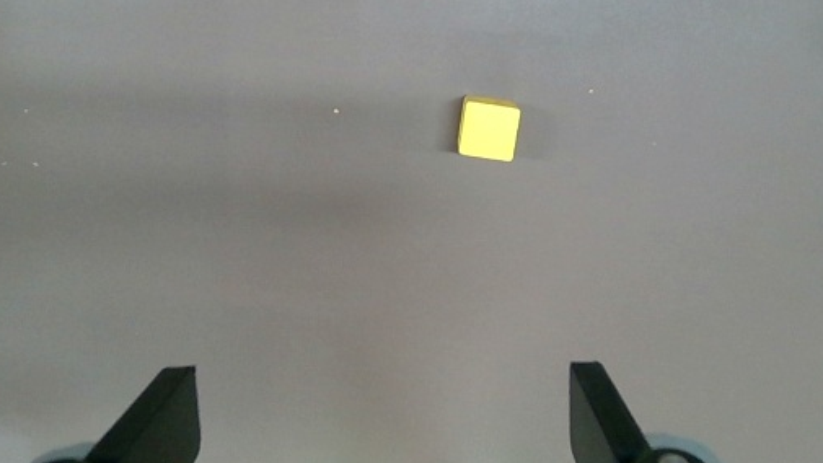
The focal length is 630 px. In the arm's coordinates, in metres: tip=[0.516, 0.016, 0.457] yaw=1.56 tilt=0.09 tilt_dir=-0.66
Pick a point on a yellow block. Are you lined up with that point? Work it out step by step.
Yellow block: at (489, 126)
Where the gripper would land: (436, 117)
Offset right in the picture ≈ 0.050 m
Offset up in the picture ≈ -0.001 m
Picture right, in the arm's axes = (cos(yaw), sin(yaw)) = (cos(1.56), sin(1.56)) = (0.011, 1.000)
Picture up, in the arm's axes = (-sin(yaw), cos(yaw)) = (-1.000, 0.011)
Move = offset right × picture right + offset up × picture up = 0.050 × (0.011, 1.000) + (-0.001) × (-1.000, 0.011) = (0.002, 0.050) m
Target = tip + move = (0.516, 0.016) + (0.002, 0.050) = (0.518, 0.066) m
Length of the move = √(0.002² + 0.050²) = 0.050 m
Lined up (within 0.02 m)? 0.050 ≥ 0.02, so no
